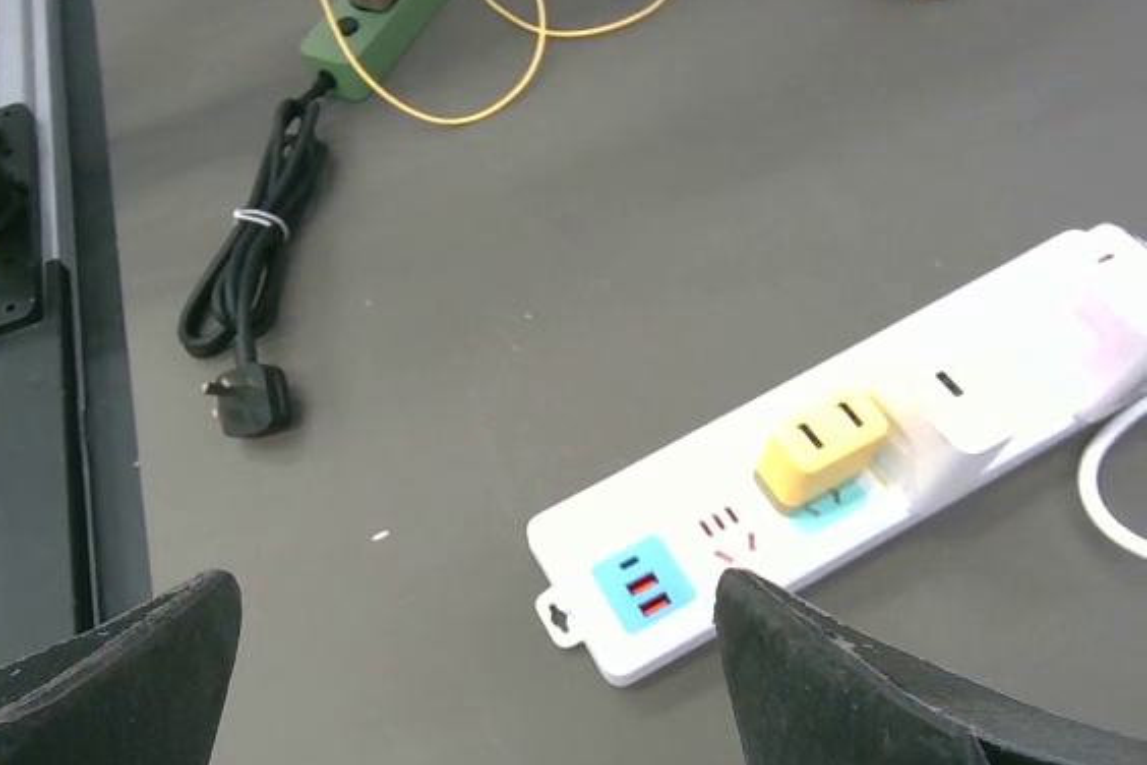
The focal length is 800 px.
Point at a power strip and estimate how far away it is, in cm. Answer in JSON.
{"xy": [1017, 361], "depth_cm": 34.6}
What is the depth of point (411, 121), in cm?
50.7
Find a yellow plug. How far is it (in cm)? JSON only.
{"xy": [824, 446], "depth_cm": 29.9}
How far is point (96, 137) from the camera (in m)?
0.556
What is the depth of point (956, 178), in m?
0.429
